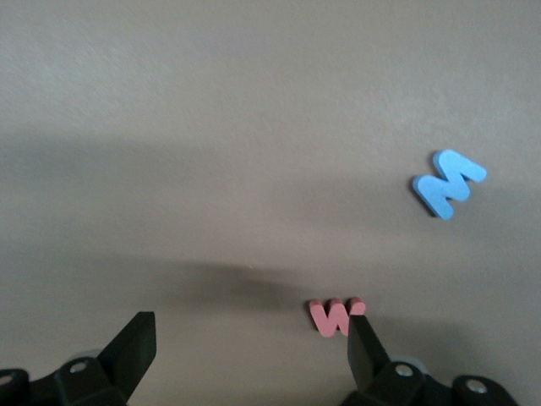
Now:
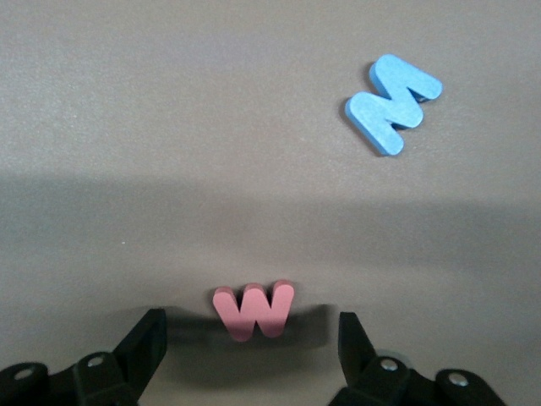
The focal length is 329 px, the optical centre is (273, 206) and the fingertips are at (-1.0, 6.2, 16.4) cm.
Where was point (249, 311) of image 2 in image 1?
[333, 318]
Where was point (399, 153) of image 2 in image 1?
[449, 218]
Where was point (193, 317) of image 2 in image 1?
[293, 318]
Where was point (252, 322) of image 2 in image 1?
[335, 325]
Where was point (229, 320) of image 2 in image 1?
[320, 322]
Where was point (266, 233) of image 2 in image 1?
[347, 265]
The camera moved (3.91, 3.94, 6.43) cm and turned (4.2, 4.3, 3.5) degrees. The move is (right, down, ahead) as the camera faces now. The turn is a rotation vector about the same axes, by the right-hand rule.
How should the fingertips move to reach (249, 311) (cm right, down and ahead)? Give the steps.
Match in image 1: (333, 318)
Lens distortion: small
Corrected for the turn = (333, 318) rotated by (-4.2, -4.3, -3.5) degrees = (317, 341)
Disparity in x = 317 - 249 = 68 px
Pixels from centre = 317 - 273 = 44 px
Depth = (focal length * move right - pixels from centre * move ahead) / disparity = (329 * 3.91 - 44 * 6.43) / 68 = (1286.39 - 282.92) / 68 = 1003.47 / 68 = 14.8 cm
Right of the camera = (x - centre x) * depth / focal length = (249 - 273) * 14.8 / 329 = -1.1 cm
Down from the camera = (y - centre y) * depth / focal length = (311 - 206) * 14.8 / 329 = 4.7 cm
From the fingertips = (right, down, depth) - fingertips = (-1.1, 4.7, 14.8) - (-1.0, 6.2, 16.4) = (-0.1, -1.5, -1.6) cm
Between the fingers? maybe
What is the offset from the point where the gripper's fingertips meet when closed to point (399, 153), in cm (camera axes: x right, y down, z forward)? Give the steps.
Match in image 1: (449, 218)
Lens distortion: small
Corrected for the turn = (449, 218) rotated by (-4.2, -4.3, -3.5) degrees = (420, 232)
Disparity in y = 232 - 153 = 79 px
Pixels from centre = 232 - 206 = 26 px
Depth = (focal length * move down - pixels from centre * move ahead) / disparity = (329 * 3.94 - 26 * 6.43) / 79 = (1296.26 - 167.18) / 79 = 1129.08 / 79 = 14.3 cm
Right of the camera = (x - centre x) * depth / focal length = (399 - 273) * 14.3 / 329 = 5.5 cm
Down from the camera = (y - centre y) * depth / focal length = (153 - 206) * 14.3 / 329 = -2.3 cm
From the fingertips = (right, down, depth) - fingertips = (5.5, -2.3, 14.3) - (-1.0, 6.2, 16.4) = (6.5, -8.5, -2.1) cm
Between the fingers? no
